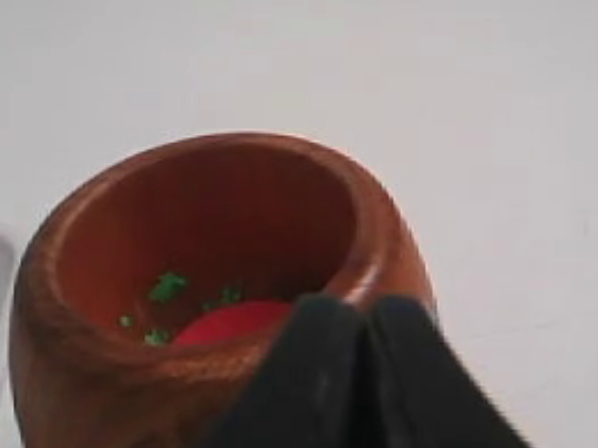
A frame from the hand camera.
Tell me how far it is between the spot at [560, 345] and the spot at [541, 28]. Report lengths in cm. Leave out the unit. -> 23.0
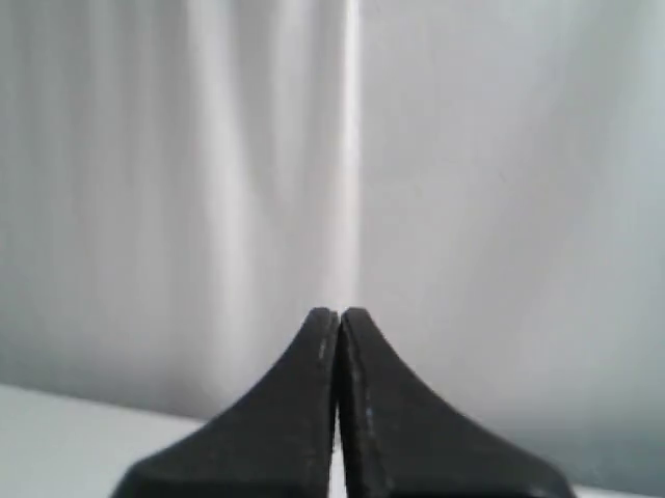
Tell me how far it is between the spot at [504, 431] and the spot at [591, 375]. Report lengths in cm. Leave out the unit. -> 14.9
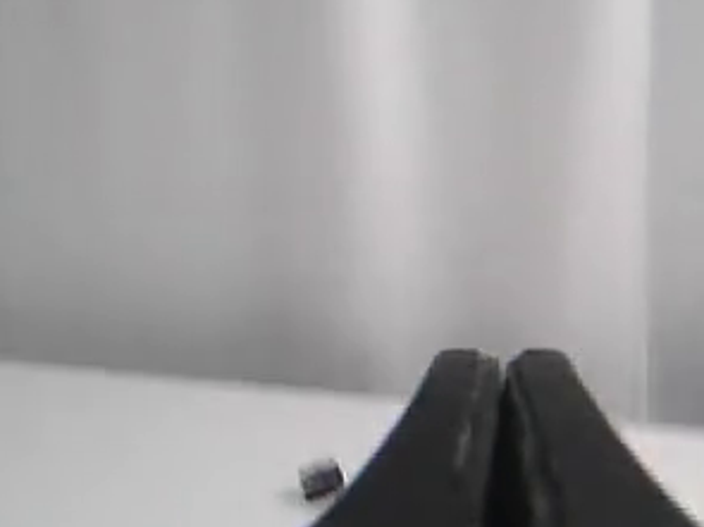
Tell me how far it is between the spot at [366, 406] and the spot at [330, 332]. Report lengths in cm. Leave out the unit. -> 9.0
